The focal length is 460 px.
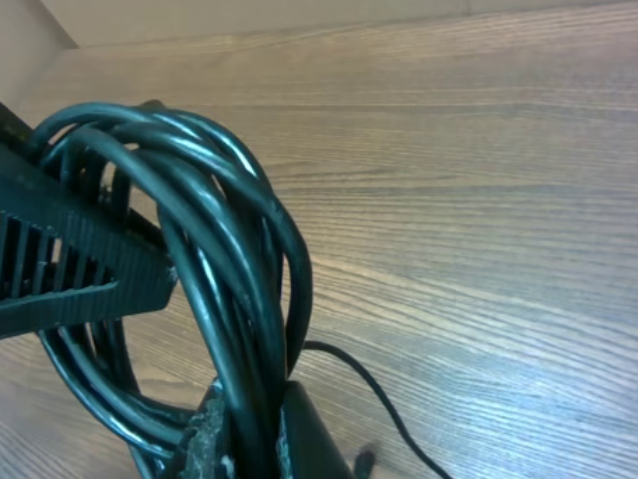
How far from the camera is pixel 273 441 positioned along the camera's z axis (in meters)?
0.081

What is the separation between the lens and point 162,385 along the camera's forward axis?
44.7 cm

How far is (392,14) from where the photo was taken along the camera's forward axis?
2.071ft

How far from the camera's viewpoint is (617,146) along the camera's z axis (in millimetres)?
437

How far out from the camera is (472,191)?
458mm

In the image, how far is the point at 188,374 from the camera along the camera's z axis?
445mm

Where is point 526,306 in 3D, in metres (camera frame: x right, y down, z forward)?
(0.167, 0.054, 0.387)

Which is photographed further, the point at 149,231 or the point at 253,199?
the point at 149,231

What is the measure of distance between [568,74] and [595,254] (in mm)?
212

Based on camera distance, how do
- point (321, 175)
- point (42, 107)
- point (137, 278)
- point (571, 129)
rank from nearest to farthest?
point (137, 278) → point (571, 129) → point (321, 175) → point (42, 107)

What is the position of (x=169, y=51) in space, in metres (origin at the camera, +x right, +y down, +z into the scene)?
(-0.272, -0.343, 0.797)

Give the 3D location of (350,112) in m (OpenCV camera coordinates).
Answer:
(0.037, -0.157, 0.567)

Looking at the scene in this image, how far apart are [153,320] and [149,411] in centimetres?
40.3

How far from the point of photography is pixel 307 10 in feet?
2.206

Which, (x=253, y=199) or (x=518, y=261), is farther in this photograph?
(x=518, y=261)

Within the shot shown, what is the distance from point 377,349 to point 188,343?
0.196m

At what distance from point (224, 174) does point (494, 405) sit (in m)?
0.332

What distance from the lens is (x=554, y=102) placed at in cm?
48.3

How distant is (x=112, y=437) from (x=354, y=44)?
0.571 m

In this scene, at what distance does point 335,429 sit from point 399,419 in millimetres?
53

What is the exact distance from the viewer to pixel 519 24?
1.820 ft

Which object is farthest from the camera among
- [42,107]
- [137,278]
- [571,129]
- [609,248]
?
[42,107]

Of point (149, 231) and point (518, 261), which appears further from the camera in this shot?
point (518, 261)
